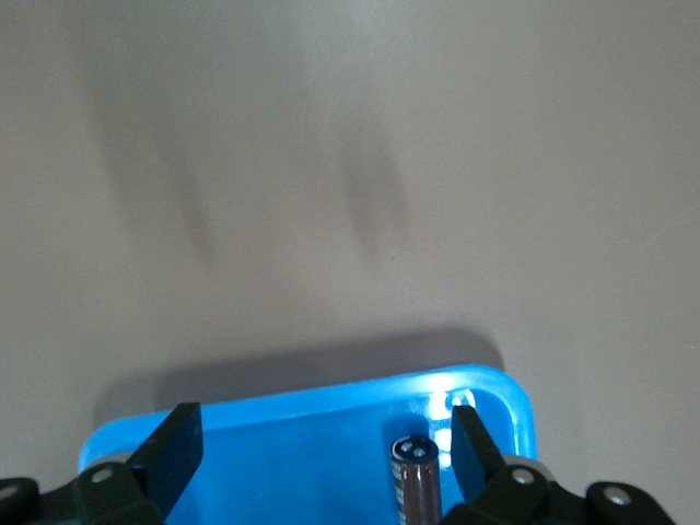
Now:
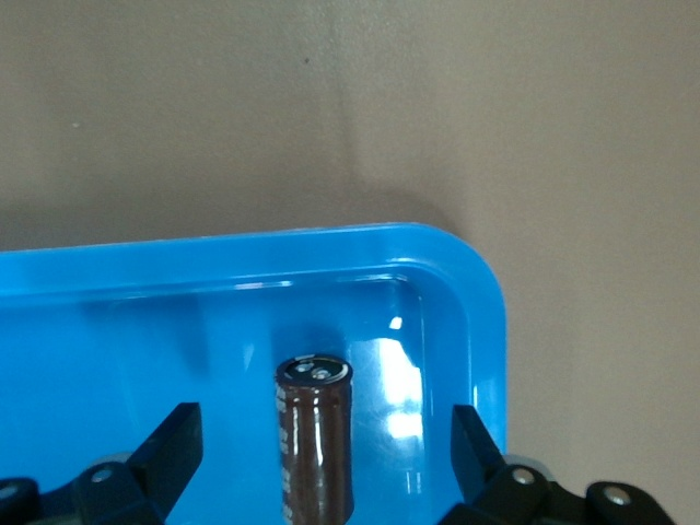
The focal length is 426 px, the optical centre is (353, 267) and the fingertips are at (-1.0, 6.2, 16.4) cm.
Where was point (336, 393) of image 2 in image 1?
[429, 466]
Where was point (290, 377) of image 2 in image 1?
[400, 457]
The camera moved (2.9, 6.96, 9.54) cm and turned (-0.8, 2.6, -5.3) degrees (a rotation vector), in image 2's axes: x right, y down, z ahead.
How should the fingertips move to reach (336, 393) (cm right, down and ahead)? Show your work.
Match in image 1: (429, 466)
Lens distortion: small
With the camera's turn undone = (429, 466) rotated by (0.8, -2.6, 5.3) degrees = (391, 463)
Parallax in y = 463 - 393 = 70 px
Pixels from centre = 463 - 267 = 196 px
Depth = (focal length × move down - pixels from centre × move ahead) / parallax = (426 × 6.96 - 196 × 9.54) / 70 = (2964.96 - 1869.84) / 70 = 1095.12 / 70 = 15.6 cm
Right of the camera = (x - centre x) × depth / focal length = (336 - 353) × 15.6 / 426 = -0.6 cm
Down from the camera = (y - centre y) × depth / focal length = (393 - 267) × 15.6 / 426 = 4.6 cm
From the fingertips = (right, down, depth) - fingertips = (-0.6, 4.6, 15.6) - (-1.0, 6.2, 16.4) = (0.4, -1.6, -0.8) cm
Between the fingers? maybe
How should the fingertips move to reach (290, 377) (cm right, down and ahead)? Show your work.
Match in image 1: (400, 457)
Lens distortion: small
With the camera's turn undone = (400, 457) rotated by (0.8, -2.6, 5.3) degrees = (363, 452)
Parallax in y = 452 - 377 = 75 px
Pixels from centre = 452 - 267 = 185 px
Depth = (focal length × move down - pixels from centre × move ahead) / parallax = (426 × 6.96 - 185 × 9.54) / 75 = (2964.96 - 1764.9) / 75 = 1200.06 / 75 = 16.0 cm
Right of the camera = (x - centre x) × depth / focal length = (290 - 353) × 16.0 / 426 = -2.4 cm
Down from the camera = (y - centre y) × depth / focal length = (377 - 267) × 16.0 / 426 = 4.1 cm
From the fingertips = (right, down, depth) - fingertips = (-2.4, 4.1, 16.0) - (-1.0, 6.2, 16.4) = (-1.4, -2.1, -0.4) cm
Between the fingers? no
